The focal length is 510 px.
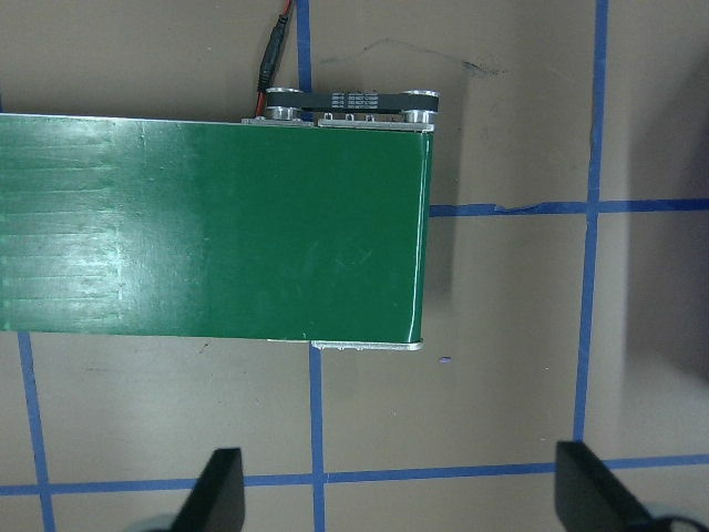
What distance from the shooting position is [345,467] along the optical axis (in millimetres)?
467

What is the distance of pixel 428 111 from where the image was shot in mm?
351

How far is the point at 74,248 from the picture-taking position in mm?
355

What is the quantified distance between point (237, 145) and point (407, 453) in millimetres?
308

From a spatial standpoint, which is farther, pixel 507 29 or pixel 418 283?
pixel 507 29

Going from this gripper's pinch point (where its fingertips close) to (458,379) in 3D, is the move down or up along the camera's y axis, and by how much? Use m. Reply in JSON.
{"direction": "down", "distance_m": 0.045}

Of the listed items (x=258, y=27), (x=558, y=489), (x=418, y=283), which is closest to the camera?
(x=558, y=489)

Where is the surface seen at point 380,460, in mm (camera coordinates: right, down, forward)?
(18, 181, 468)

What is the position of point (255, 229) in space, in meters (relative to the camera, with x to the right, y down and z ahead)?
(-0.074, -0.023, 0.358)

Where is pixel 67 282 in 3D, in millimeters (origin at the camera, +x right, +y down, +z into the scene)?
(-206, 14, 358)

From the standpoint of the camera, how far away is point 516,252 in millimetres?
441

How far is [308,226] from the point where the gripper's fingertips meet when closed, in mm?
223

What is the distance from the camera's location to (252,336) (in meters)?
0.369

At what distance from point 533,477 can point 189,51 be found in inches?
18.77

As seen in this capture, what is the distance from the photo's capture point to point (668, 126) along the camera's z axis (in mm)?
429

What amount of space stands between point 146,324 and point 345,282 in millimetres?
144

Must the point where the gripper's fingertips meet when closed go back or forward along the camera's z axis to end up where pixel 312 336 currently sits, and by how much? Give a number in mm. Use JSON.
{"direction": "forward", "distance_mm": 210}

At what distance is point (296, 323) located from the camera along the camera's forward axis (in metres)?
0.368

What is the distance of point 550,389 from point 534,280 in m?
0.103

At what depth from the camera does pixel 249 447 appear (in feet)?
1.507

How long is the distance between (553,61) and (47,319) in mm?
433

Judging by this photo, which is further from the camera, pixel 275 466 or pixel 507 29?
pixel 275 466

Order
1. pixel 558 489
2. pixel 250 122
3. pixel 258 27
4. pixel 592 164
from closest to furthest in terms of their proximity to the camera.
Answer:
pixel 558 489 < pixel 250 122 < pixel 258 27 < pixel 592 164

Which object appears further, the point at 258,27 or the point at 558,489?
the point at 258,27

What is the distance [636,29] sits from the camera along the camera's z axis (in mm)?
414

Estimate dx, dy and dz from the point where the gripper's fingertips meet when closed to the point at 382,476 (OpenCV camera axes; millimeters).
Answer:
(9, 136, 311)

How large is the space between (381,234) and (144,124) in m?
0.177
